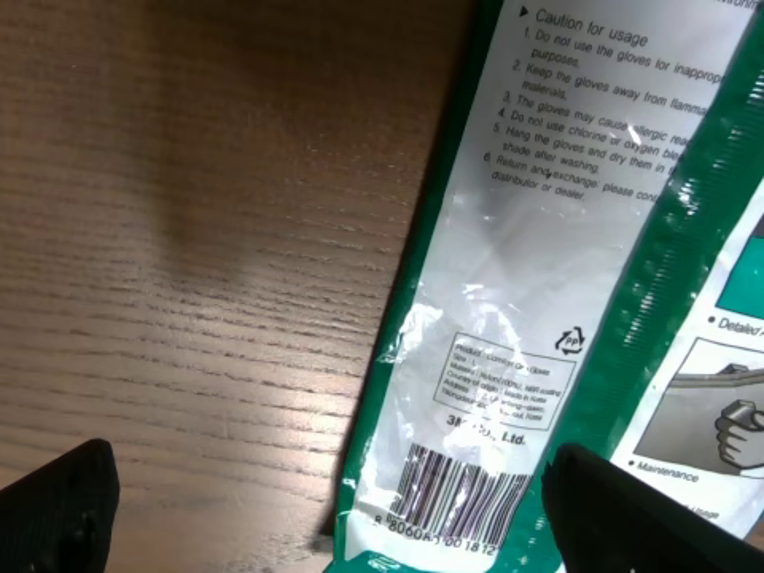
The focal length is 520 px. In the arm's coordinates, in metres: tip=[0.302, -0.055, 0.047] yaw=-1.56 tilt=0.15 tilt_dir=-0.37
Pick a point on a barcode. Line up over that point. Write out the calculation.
Barcode: pixel (457, 502)
Going straight down, the gripper lands at: (314, 340)
Error right in the picture ≈ 0.043 m
Error up in the picture ≈ -0.049 m
Picture right, in the arm's axes = (cos(yaw), sin(yaw)) = (cos(-1.56), sin(-1.56)) = (0.011, -1.000)
Picture up, in the arm's axes = (-sin(yaw), cos(yaw)) = (1.000, 0.011)
Move = error right · picture right + error up · picture up = 0.043 · (0.011, -1.000) + (-0.049) · (1.000, 0.011) = (-0.049, -0.044) m
Target = tip + move = (0.302, -0.055) + (-0.049, -0.044) = (0.253, -0.099) m
Length of the move = √((-0.049)² + (-0.044)²) = 0.066 m
Lined up before moving (within 0.02 m)? 0.066 ≥ 0.02, so no
